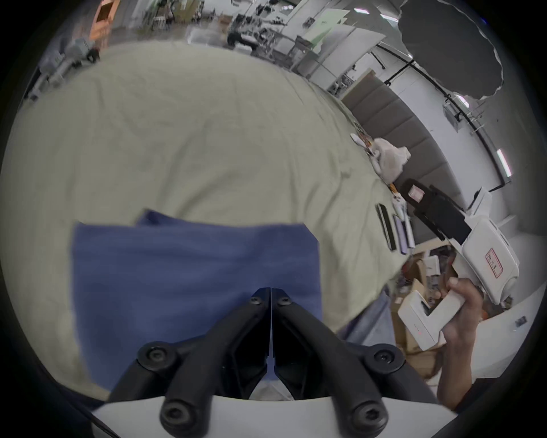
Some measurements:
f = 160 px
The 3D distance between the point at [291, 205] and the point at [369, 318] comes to 31.5 centimeters.
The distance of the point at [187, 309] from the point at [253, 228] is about 11.7 centimeters.
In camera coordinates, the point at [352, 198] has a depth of 37.0 centimeters.
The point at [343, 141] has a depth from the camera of 50.8 centimeters.
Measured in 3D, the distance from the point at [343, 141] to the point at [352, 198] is 27.5 centimeters.
